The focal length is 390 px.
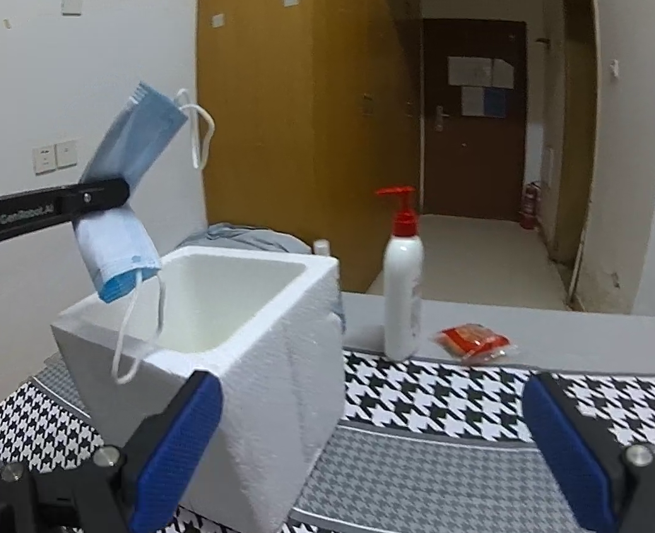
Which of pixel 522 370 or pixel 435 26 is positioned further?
pixel 435 26

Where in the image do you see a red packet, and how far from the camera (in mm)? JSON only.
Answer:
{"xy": [472, 341], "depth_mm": 431}

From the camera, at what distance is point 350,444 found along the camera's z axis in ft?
1.083

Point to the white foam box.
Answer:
[219, 341]

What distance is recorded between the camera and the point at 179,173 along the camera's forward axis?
156.8 cm

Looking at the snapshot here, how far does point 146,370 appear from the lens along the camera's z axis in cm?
19.1

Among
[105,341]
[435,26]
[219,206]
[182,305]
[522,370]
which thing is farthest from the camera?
[435,26]

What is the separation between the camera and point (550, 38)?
2455mm

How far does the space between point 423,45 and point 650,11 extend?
9.457 feet

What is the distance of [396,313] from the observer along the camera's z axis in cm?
42.3

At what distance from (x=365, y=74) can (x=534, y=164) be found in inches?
90.10

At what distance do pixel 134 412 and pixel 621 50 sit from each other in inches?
75.13

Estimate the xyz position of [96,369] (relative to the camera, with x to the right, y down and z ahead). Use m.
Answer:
(-0.156, 0.068, 0.219)

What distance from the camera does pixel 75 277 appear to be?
1.130 m

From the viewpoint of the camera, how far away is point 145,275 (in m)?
0.191

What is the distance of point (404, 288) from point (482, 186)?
360.5 cm

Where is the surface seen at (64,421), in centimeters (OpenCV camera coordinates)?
(-31.4, 17.8, 35.0)

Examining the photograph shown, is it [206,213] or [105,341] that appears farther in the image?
[206,213]

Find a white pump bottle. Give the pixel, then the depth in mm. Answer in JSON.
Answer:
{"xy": [402, 291], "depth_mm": 412}

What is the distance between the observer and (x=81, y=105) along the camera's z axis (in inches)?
40.86
